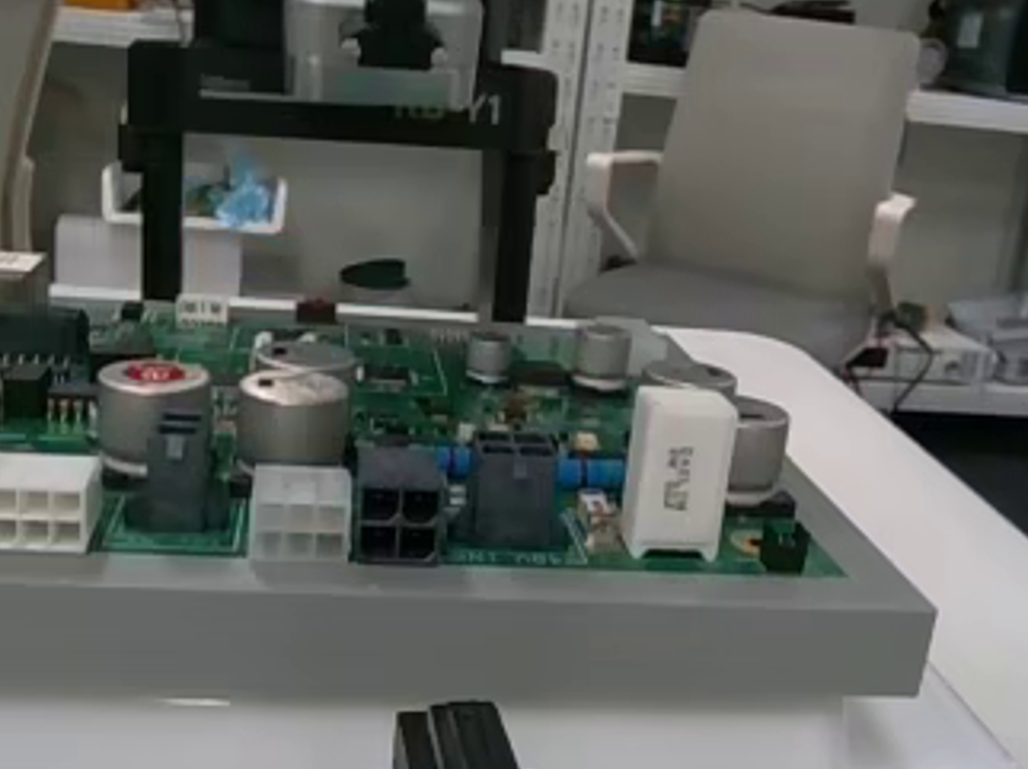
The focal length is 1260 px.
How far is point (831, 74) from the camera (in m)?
2.10
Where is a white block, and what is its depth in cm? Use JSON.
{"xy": [681, 454], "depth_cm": 18.8}
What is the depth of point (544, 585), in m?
0.18
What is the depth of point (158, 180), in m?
0.34
